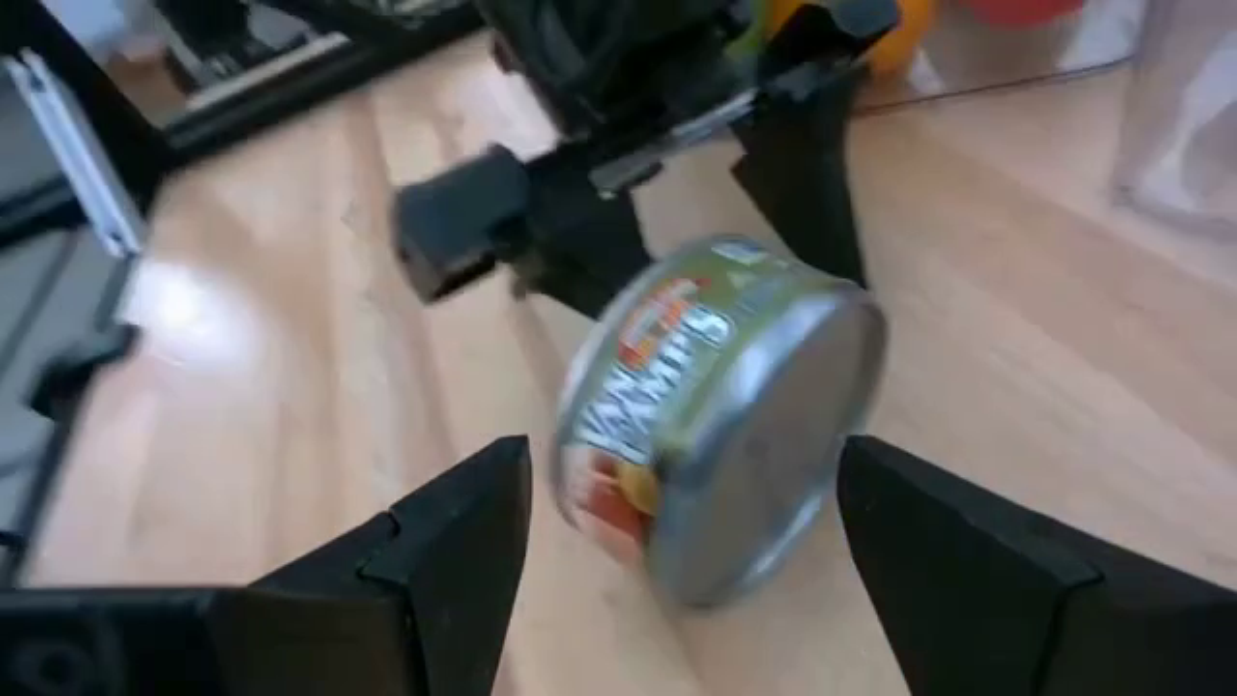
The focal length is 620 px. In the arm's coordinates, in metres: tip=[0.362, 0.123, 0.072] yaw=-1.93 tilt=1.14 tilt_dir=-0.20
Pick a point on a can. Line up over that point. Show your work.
Can: at (716, 426)
Going straight down, the gripper lands at: (693, 479)
Offset right in the image ~ 0.006 m
Offset up in the image ~ 0.007 m
Image right, in the arm's axes = (cos(yaw), sin(yaw)) = (cos(-1.93), sin(-1.93)) = (-0.352, -0.936)
Image up, in the arm's axes = (-sin(yaw), cos(yaw)) = (0.936, -0.352)
Move = offset right * image right + offset up * image up = 0.006 * (-0.352, -0.936) + 0.007 * (0.936, -0.352) = (0.004, -0.008) m
Goal = tip + move = (0.362, 0.123) + (0.004, -0.008) = (0.366, 0.115) m
Length of the move = sqrt(0.004**2 + (-0.008)**2) = 0.009 m
Lined up before the move (within 0.02 m)? 0.009 < 0.02, so yes
